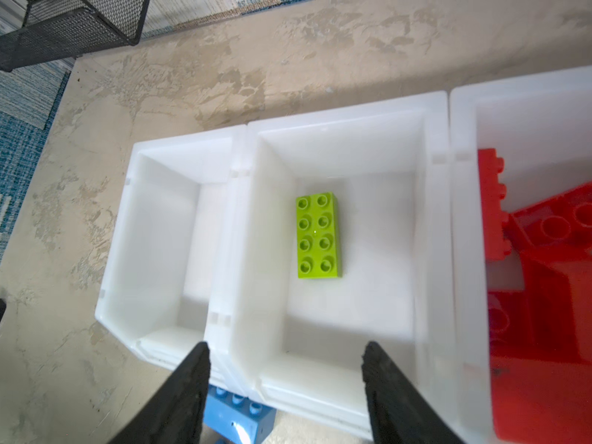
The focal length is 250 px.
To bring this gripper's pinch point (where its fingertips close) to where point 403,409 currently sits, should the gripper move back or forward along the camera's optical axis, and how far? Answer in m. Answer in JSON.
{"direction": "back", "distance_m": 0.028}

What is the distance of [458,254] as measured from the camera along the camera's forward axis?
11.4cm

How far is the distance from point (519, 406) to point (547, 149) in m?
0.131

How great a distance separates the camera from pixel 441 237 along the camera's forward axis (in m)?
0.118

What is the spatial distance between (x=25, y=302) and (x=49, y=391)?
0.146 meters

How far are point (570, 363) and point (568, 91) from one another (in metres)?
0.108

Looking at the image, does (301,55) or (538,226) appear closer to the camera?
(538,226)

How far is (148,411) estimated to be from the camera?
2.47 inches

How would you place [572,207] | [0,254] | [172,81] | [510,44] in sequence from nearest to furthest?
[572,207], [510,44], [172,81], [0,254]

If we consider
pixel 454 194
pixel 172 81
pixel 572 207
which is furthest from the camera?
pixel 172 81

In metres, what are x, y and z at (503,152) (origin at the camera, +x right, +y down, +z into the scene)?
(0.128, -0.040, 0.159)

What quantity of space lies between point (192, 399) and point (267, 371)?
0.104 metres

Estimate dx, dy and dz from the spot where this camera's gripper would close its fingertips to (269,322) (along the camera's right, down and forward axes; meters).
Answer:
(-0.015, 0.021, 0.092)

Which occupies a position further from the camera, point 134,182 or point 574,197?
point 134,182

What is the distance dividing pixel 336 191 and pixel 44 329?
1.444 feet

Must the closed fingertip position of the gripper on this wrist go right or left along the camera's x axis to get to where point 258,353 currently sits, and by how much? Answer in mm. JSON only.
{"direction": "left", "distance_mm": 22}

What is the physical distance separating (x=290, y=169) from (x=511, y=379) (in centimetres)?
17.7

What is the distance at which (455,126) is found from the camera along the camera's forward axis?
4.91 inches

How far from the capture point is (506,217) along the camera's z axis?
151 millimetres

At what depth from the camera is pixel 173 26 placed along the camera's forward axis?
1.235ft

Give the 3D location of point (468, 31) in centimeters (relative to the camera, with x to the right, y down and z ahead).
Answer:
(14.3, -14.8, 21.1)

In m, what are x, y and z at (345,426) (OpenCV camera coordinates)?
(0.030, 0.117, 0.155)

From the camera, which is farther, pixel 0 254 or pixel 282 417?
pixel 0 254

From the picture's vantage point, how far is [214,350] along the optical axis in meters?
0.148

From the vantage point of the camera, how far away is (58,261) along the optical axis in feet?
1.184

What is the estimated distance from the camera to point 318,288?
0.208 metres

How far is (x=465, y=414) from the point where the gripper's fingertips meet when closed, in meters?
0.075
